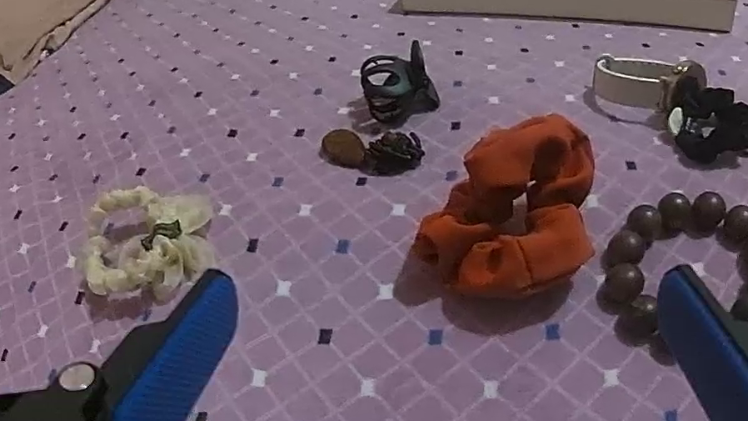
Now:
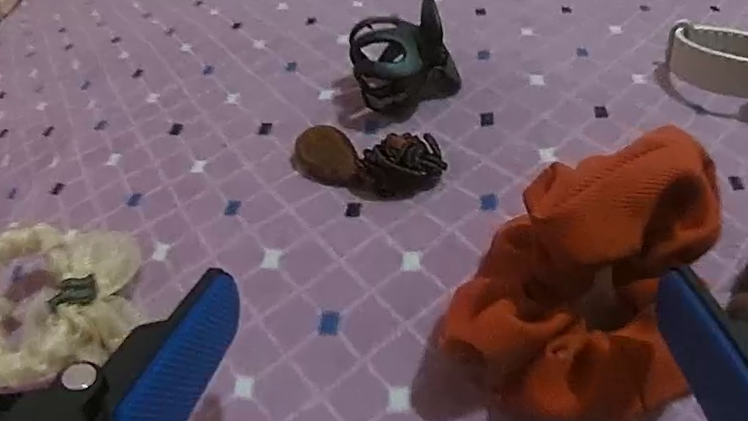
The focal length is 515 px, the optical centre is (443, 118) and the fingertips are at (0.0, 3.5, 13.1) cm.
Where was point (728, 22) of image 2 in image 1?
[651, 55]
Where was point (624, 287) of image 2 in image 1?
[528, 214]
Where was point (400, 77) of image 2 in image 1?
[395, 96]
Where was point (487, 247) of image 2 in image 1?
[446, 200]
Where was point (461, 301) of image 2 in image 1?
[423, 222]
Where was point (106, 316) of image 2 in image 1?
[190, 244]
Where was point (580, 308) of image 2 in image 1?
[498, 226]
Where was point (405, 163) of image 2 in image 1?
[396, 150]
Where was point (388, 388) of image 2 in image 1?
[379, 285]
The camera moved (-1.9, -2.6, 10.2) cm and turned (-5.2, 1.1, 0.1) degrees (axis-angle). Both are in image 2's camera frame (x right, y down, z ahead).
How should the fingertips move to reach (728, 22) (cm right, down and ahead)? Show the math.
In image 1: (651, 55)
Lens distortion: too large to triangulate
Estimated depth ≈ 29.3 cm
Right of the camera ≈ 18.4 cm
Down from the camera ≈ -6.2 cm
From the fingertips = (right, down, depth) - fingertips = (18.4, -6.2, 29.3) - (0.0, 3.5, 13.1) = (18.4, -9.7, 16.2) cm
If I closed now, would that point be between the fingertips? no
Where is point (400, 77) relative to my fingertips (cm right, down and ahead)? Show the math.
In image 1: (395, 96)
Lens distortion: small
Without the rotation = (395, 96) rotated by (5.2, -1.1, -0.1) degrees = (384, 49)
Parallax in y = 49 - 77 = -28 px
Pixels from centre = 49 - 118 = -69 px
Depth = (focal length · move down - pixels from centre · move ahead) / parallax = (515 · (-2.6) - (-69) · 10.2) / (-28) = (-1339 - (-703.8)) / (-28) = -635.2 / (-28) = 22.7 cm
Right of the camera = (x - centre x) · depth / focal length = (400 - 443) · 22.7 / 515 = -1.9 cm
Down from the camera = (y - centre y) · depth / focal length = (77 - 118) · 22.7 / 515 = -1.8 cm
From the fingertips = (right, down, depth) - fingertips = (-1.9, -1.8, 22.7) - (0.0, 3.5, 13.1) = (-1.9, -5.3, 9.6) cm
If I closed now, would that point be between the fingertips? no
